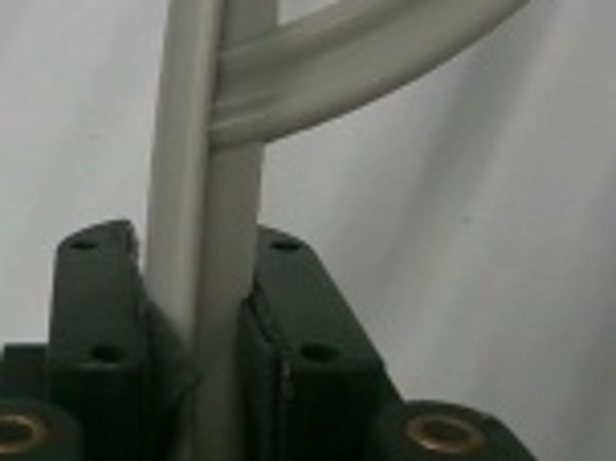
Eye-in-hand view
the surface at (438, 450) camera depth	77 mm
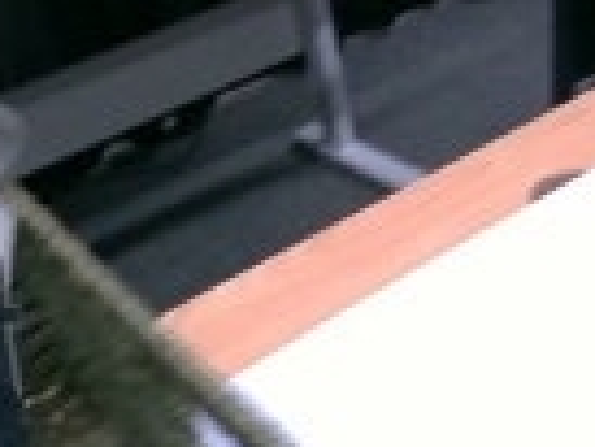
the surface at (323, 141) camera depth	1969 mm
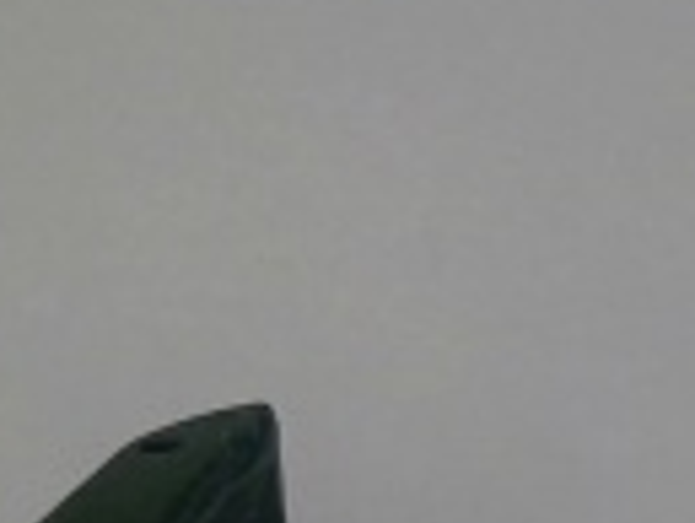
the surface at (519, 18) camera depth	245 mm
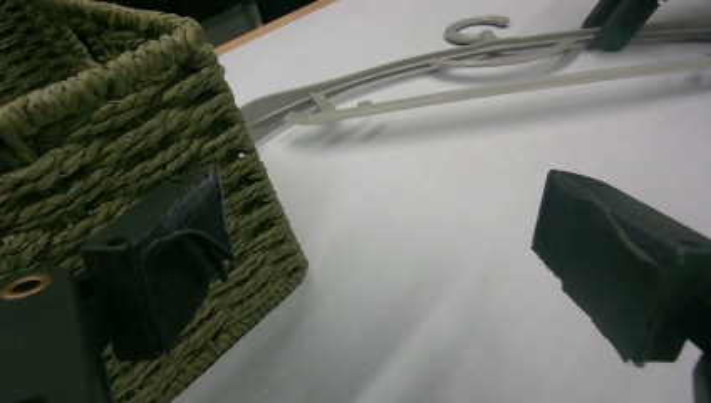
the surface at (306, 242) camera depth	199 mm
